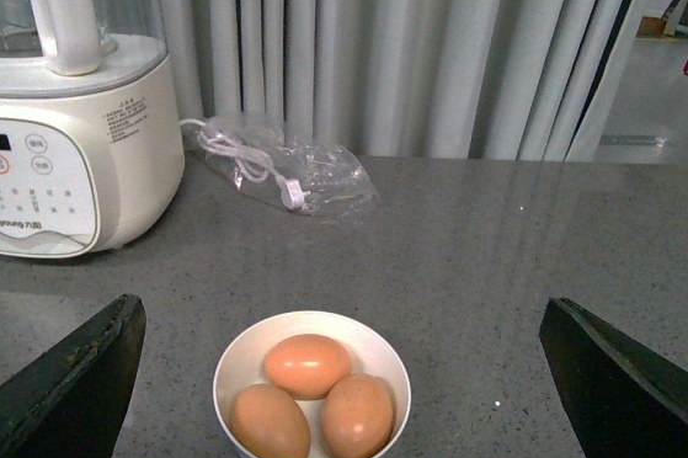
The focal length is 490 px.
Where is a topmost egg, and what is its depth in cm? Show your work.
Position in the image: (307, 363)
Edges: (284, 339), (330, 387)
Size in pixels = √((330 − 284)² + (387 − 339)²) = 66 px
True size ≈ 4.4 cm
Distance from the camera = focal length × true size / size in pixels = 490 × 4.4 / 66 = 32.7 cm
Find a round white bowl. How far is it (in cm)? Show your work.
Position in the image: (240, 367)
Edges: (213, 400), (410, 400)
Size in pixels = 410 − 213 = 197 px
True size ≈ 11.6 cm
Distance from the camera = focal length × true size / size in pixels = 490 × 11.6 / 197 = 28.9 cm
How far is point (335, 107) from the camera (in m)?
0.653
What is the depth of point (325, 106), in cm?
65.0
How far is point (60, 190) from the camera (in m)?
0.396
